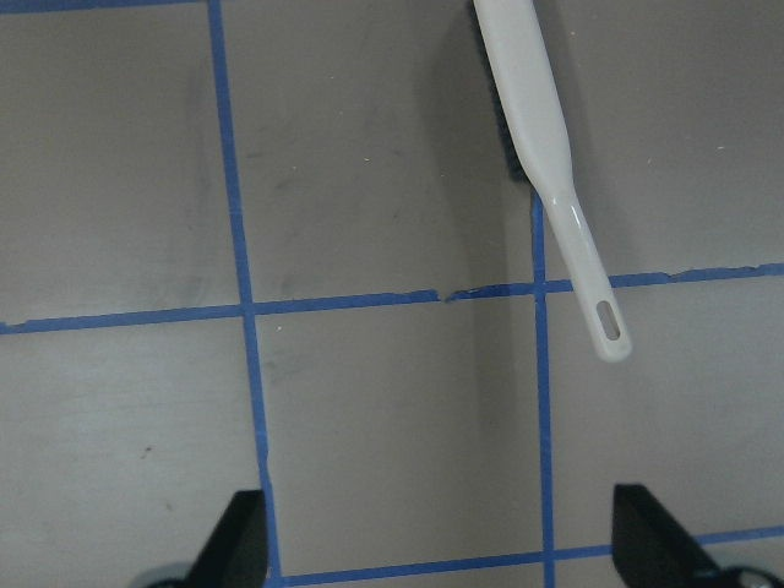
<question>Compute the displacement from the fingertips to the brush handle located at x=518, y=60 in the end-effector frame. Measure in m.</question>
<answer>0.072m right, 0.197m up and 0.248m forward in the hand's frame.</answer>
